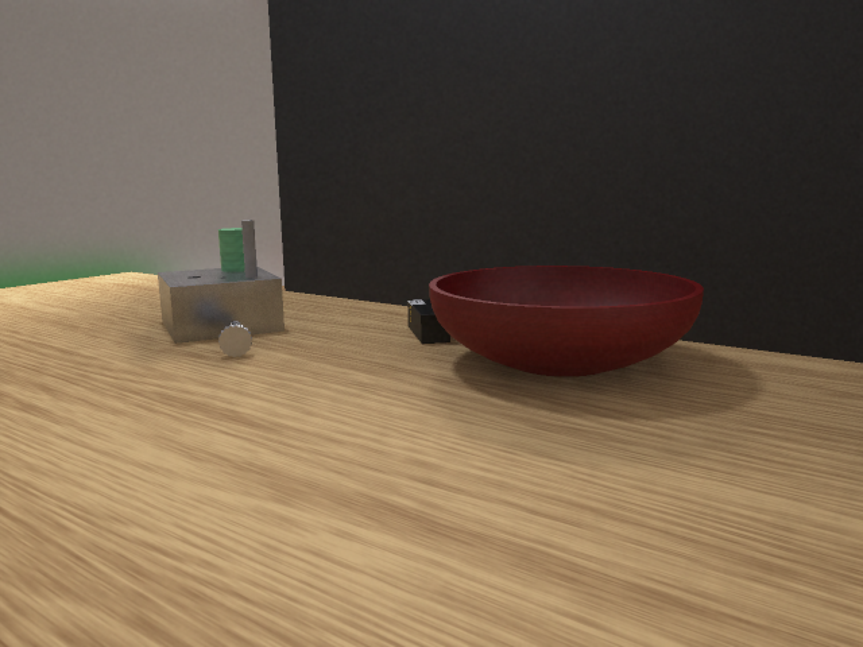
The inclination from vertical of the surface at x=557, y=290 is 23 degrees.
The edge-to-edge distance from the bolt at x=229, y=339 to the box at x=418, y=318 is 12.8 cm.
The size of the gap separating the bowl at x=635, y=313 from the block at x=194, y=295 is 15.2 cm.
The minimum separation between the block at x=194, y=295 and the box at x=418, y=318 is 10.6 cm.
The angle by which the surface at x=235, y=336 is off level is 90 degrees.
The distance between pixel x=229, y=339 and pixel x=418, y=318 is 14.4 cm.
